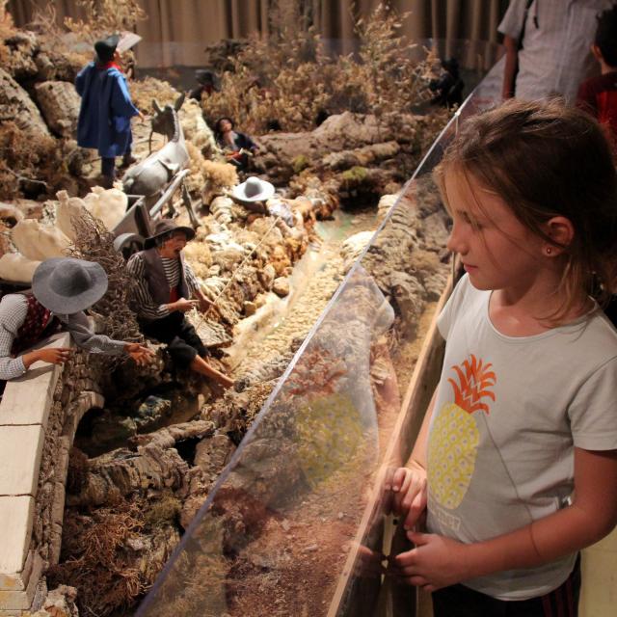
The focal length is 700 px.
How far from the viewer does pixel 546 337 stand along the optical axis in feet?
4.16

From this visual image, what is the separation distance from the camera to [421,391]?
2348 millimetres

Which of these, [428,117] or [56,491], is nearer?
[56,491]

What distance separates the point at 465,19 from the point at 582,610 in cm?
876

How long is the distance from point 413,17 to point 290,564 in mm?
9014

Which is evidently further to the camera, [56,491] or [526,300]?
[56,491]

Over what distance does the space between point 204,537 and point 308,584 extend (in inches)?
11.2

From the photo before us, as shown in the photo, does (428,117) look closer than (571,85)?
No

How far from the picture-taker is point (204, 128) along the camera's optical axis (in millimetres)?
7051

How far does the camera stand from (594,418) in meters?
1.20

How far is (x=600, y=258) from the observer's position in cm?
124

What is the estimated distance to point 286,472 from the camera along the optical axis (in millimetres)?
1901

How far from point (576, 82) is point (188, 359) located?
8.81ft

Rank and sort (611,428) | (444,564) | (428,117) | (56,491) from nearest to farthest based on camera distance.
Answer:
(611,428), (444,564), (56,491), (428,117)

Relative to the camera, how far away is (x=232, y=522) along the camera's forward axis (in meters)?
1.79

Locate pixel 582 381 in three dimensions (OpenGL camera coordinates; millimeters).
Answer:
(478, -127, -1211)

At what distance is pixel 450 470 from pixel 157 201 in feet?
13.8

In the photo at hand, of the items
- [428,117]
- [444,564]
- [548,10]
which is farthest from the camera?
[428,117]

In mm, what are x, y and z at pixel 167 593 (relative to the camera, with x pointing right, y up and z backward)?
(-332, -669, -1633)

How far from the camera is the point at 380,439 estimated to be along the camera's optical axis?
2.07 meters

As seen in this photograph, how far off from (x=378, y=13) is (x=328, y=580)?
8044 mm

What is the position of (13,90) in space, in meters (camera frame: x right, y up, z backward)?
(-2.70, 1.99, -6.34)

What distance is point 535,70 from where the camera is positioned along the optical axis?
12.6ft
